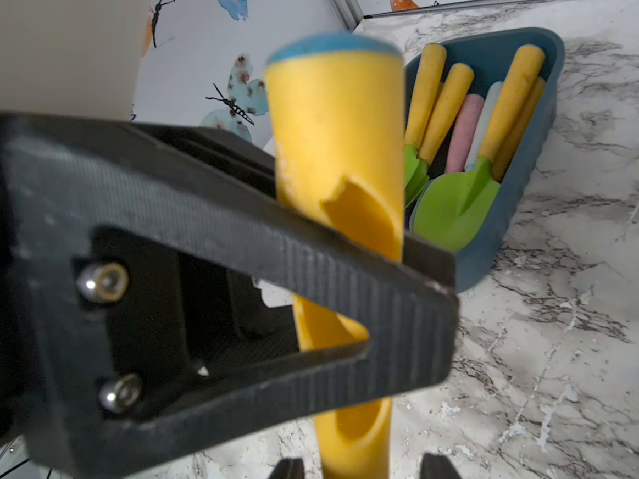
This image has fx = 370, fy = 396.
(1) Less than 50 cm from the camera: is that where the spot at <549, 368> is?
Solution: yes
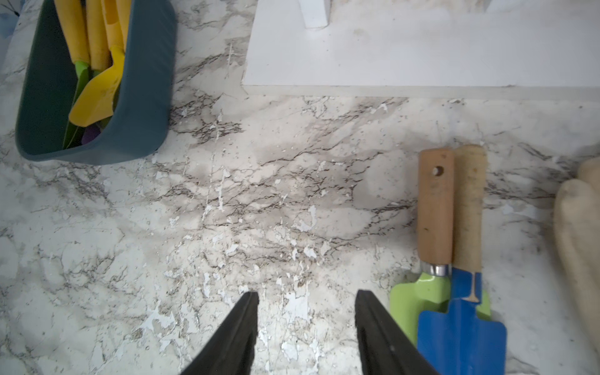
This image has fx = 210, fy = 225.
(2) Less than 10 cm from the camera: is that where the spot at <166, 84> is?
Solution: no
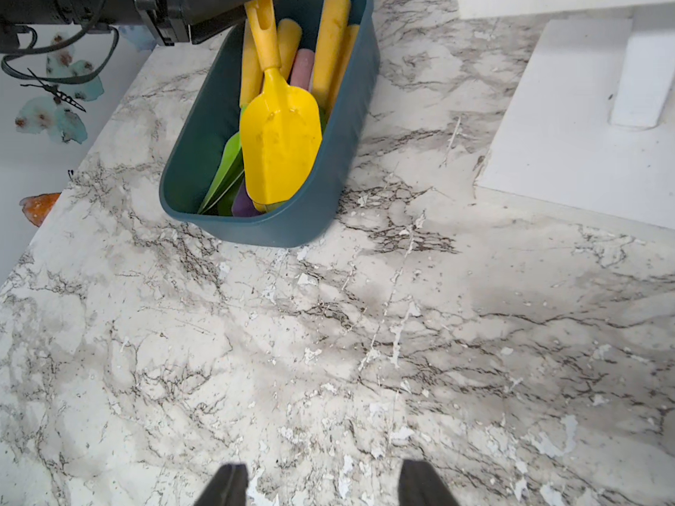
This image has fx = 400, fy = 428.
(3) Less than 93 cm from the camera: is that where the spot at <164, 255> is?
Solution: yes
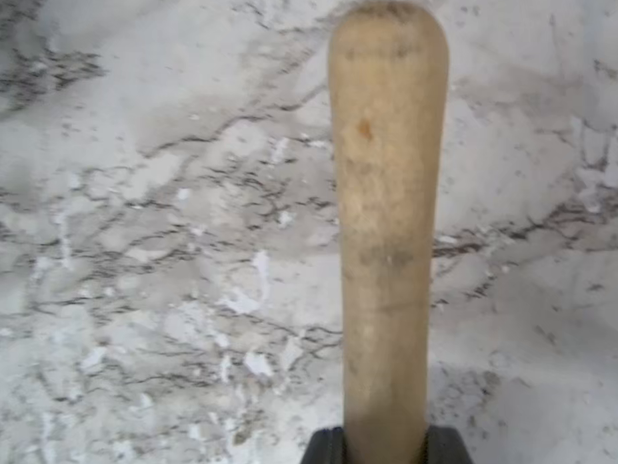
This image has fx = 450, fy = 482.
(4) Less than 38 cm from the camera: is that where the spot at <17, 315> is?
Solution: yes
